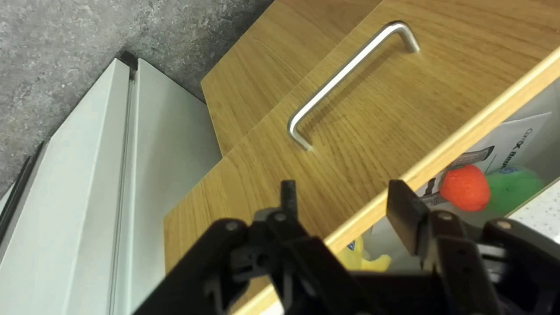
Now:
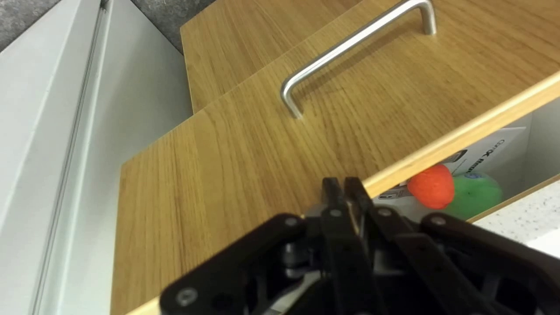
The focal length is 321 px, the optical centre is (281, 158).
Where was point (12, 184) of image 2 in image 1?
[75, 251]
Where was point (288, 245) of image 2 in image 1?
on the gripper
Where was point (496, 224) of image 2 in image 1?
[528, 218]
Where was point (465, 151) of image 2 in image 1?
[493, 147]
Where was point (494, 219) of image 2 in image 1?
[524, 214]
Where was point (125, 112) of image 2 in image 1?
[162, 168]
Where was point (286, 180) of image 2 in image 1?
[306, 209]
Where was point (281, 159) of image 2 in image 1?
[299, 189]
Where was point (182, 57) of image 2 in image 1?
[206, 107]
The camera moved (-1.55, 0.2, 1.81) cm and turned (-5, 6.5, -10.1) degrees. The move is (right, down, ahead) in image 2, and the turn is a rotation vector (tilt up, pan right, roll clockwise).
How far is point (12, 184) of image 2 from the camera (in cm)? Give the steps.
In image 1: (75, 251)
Lens distortion: small
With the camera's turn undone = (75, 251) rotated by (5, -6.5, 10.1) degrees = (12, 185)
Disparity in y = 185 - 184 = 1 px, too small to triangulate
Depth: about 26.9 cm
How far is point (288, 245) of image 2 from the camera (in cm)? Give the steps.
In image 1: it moves with the camera, so can't triangulate
Depth: about 11.4 cm
